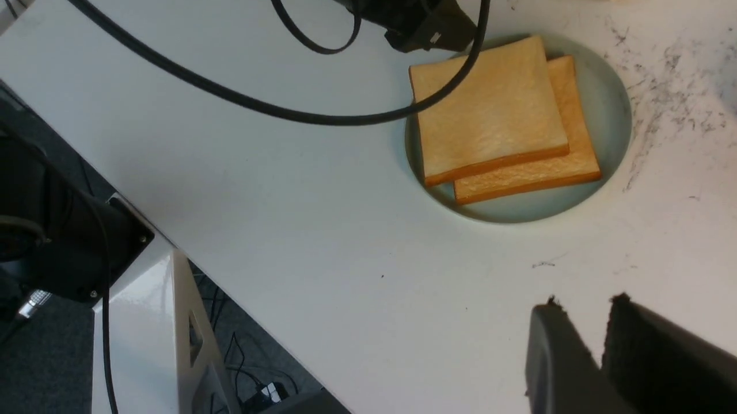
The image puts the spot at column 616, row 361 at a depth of 102 mm.
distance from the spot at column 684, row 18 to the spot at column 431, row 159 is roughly 257 mm
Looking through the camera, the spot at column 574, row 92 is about 440 mm away.
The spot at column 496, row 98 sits 443 mm from the camera.
